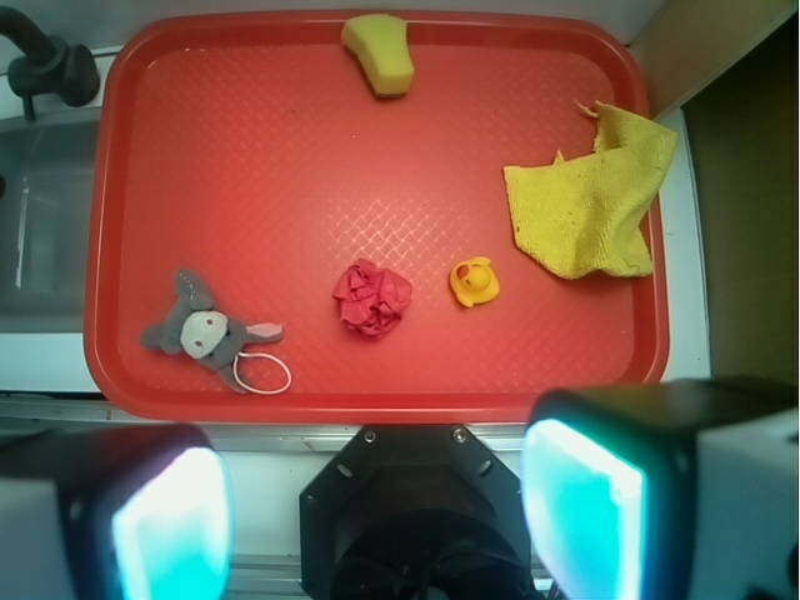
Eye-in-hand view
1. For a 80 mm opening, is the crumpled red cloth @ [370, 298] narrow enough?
yes
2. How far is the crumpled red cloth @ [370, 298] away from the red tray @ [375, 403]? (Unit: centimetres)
7.8
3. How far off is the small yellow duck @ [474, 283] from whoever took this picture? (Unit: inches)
11.4
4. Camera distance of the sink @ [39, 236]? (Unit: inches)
12.4
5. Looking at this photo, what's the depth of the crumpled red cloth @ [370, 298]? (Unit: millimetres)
266
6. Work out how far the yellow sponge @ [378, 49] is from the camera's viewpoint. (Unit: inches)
11.8
